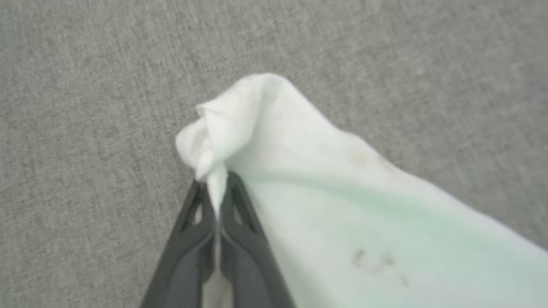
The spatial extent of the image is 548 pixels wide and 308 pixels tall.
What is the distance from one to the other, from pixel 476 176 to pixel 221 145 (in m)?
0.071

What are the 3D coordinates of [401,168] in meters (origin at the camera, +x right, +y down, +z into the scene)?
(0.035, 0.004, 0.101)

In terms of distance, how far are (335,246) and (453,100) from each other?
5.4cm

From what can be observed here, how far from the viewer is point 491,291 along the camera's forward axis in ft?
0.300

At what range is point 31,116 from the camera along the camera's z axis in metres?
0.104

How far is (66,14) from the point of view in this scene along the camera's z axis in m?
0.108

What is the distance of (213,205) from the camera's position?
0.279 ft

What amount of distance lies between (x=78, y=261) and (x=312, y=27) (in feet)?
0.342

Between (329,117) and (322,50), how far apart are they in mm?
21

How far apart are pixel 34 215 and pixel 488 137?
0.463ft

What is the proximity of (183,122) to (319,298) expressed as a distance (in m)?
0.064

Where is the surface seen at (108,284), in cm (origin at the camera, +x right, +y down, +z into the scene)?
(-5.1, 4.1, 9.6)

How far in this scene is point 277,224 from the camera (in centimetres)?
9.3

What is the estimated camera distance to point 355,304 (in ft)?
0.293

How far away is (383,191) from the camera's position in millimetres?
94

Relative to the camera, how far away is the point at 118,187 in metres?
0.099

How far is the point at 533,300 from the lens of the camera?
91mm

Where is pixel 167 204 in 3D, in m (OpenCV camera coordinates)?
(-0.033, 0.015, 0.098)
